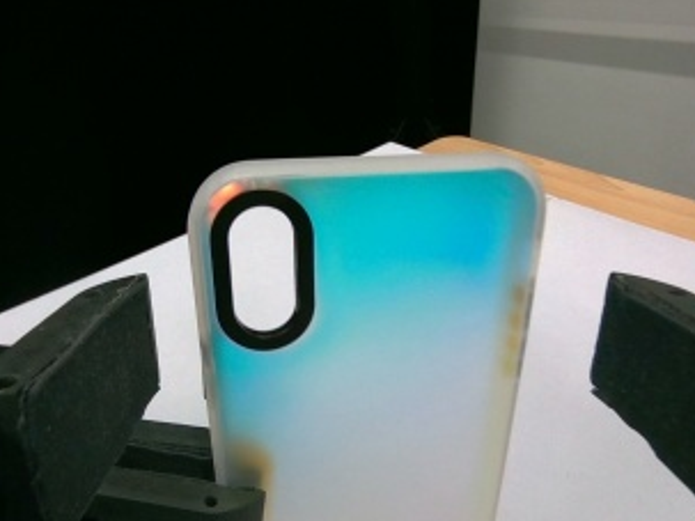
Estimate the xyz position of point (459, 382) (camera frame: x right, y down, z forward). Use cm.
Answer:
(2.4, 2.6, 10.7)

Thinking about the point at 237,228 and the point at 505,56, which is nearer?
the point at 237,228

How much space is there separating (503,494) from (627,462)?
0.06 meters

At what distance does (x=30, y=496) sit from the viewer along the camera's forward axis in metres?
0.06

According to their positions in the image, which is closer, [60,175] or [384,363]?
[384,363]

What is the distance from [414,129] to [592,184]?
1.13 m

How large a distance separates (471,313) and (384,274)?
0.066ft

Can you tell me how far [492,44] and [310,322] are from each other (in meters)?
1.70

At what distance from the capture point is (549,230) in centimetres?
38.2

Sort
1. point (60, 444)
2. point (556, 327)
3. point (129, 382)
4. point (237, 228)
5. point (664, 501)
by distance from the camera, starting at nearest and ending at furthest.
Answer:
1. point (60, 444)
2. point (129, 382)
3. point (664, 501)
4. point (556, 327)
5. point (237, 228)

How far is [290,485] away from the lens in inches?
4.35

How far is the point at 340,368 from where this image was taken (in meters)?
0.10

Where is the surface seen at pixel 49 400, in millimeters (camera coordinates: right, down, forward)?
(-38, 18, 62)

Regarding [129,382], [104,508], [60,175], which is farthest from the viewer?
[60,175]

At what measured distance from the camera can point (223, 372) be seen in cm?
9.7

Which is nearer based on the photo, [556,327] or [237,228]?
[556,327]

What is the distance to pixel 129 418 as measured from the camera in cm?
8.5

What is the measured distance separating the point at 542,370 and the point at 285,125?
1110 mm

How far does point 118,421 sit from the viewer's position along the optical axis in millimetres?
81

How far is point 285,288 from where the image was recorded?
0.36 metres

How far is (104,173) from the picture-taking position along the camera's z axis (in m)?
0.94

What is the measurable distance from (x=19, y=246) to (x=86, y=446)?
3.178ft

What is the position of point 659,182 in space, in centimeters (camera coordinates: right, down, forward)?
(85.4, -21.4, 138.6)
